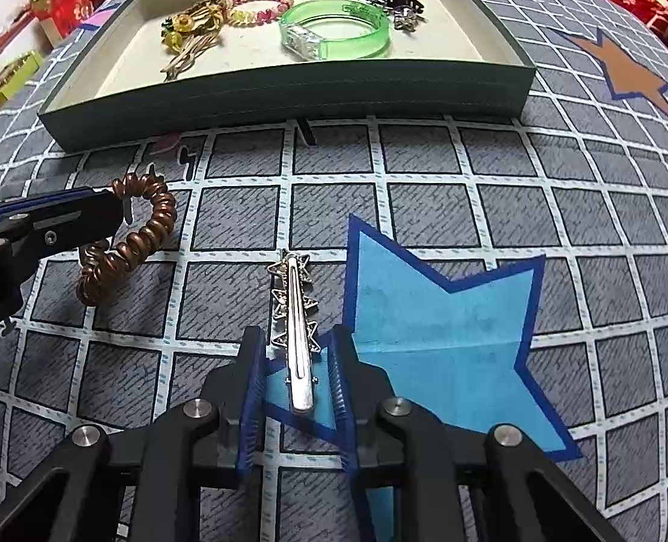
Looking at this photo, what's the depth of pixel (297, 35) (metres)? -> 0.200
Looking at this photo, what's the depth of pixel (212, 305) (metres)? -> 0.139
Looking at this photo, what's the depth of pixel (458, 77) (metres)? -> 0.161
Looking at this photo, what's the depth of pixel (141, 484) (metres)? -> 0.053
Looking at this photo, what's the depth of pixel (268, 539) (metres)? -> 0.101
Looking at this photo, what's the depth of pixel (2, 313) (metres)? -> 0.064
